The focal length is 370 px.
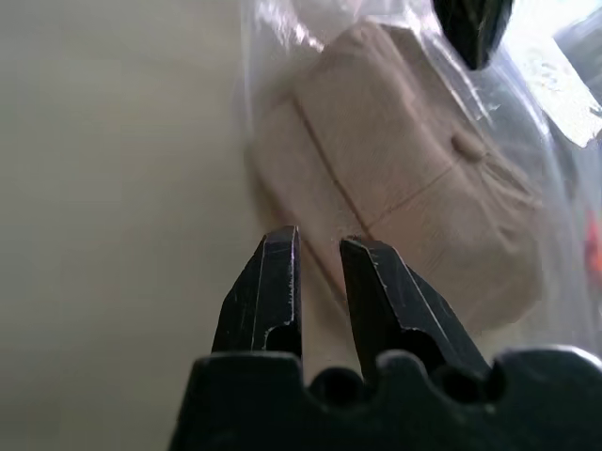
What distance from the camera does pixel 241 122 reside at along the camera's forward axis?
0.596ft

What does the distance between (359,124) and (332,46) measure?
0.047 metres

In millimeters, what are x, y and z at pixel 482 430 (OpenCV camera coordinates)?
(25, 28, 49)

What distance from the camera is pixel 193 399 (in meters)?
0.053

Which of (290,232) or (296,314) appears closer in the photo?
(296,314)

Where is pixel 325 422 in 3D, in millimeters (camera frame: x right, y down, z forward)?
(4, 27, 50)

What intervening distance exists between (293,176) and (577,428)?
0.139 metres

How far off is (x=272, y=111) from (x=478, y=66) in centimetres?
9.4

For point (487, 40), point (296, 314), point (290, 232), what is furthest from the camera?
point (487, 40)

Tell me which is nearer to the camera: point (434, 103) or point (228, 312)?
point (228, 312)

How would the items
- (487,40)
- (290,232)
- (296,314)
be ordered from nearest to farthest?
1. (296,314)
2. (290,232)
3. (487,40)

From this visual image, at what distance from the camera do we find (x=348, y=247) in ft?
0.317

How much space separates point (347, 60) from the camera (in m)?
0.179

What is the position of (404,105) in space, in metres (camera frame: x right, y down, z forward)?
(0.050, -0.055, 0.171)

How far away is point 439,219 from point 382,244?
8.1 cm

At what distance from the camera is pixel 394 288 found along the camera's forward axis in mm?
73

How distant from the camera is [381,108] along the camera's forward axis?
171 millimetres

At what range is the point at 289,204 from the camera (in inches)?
6.67

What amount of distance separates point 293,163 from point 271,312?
11.8 cm

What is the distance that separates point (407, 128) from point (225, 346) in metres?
0.137

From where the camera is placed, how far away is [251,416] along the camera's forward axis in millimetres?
51

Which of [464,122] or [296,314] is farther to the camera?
[464,122]

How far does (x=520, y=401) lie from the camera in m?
0.054
